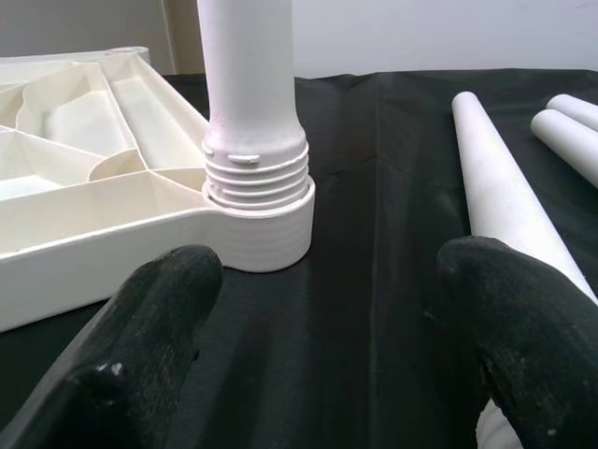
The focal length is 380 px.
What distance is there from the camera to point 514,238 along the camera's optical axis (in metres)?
0.15

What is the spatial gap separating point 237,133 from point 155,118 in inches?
7.81

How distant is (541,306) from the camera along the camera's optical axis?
6.5cm

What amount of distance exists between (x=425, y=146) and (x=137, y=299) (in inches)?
10.42

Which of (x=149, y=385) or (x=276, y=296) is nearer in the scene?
(x=149, y=385)

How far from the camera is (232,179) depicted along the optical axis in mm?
156

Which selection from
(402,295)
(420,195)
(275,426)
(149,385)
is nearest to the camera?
(149,385)

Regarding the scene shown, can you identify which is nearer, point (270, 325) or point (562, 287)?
point (562, 287)

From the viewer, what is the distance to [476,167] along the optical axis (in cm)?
21.0

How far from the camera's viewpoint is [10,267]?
0.14 m

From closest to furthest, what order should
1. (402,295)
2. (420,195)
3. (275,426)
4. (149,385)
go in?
(149,385), (275,426), (402,295), (420,195)

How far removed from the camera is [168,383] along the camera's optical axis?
0.223ft

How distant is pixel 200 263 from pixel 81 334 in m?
0.03

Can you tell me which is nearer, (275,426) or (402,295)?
(275,426)

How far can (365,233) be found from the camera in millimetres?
196

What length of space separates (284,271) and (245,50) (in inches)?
3.71

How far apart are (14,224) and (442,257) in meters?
0.18

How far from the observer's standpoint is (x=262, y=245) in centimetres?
16.6

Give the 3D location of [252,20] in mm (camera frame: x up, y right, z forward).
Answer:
(68, -16, 131)

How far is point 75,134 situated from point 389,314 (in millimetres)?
263

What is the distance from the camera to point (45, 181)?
0.762 ft

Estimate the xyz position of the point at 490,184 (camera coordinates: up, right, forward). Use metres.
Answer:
(0.016, 0.096, 0.188)

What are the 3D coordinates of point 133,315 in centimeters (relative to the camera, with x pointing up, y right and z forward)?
(-1.7, -2.9, 6.5)
